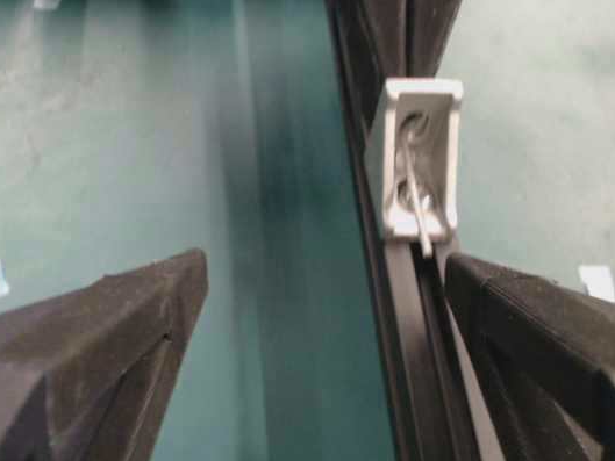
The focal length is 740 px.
What's the distance from my viewpoint to the point at (297, 260)? (Unit: meters) A rough figure will do. -> Approx. 0.22 meters
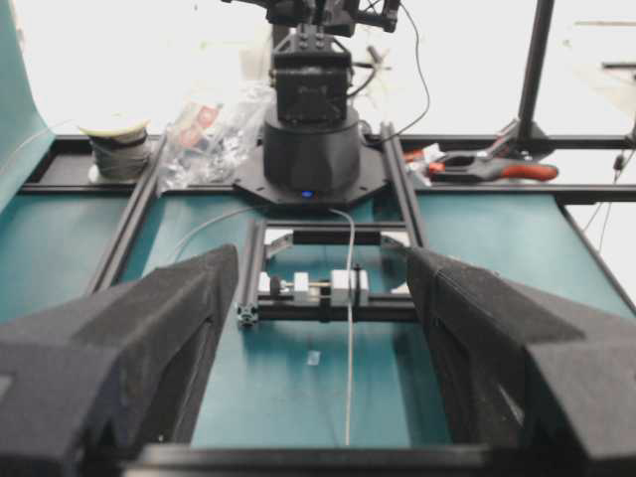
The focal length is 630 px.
What's the distance from my viewpoint to the white clamp block @ (343, 286)? (Unit: meters) A rough figure will do. -> Approx. 0.55 meters
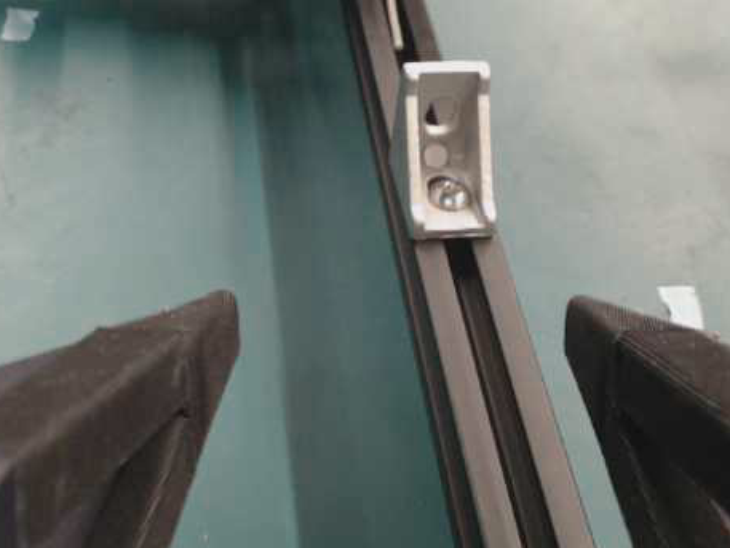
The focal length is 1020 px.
What's the distance from my viewpoint to the fitting @ (446, 152)? (Unit: meters) A rough figure will do. -> Approx. 0.23 meters
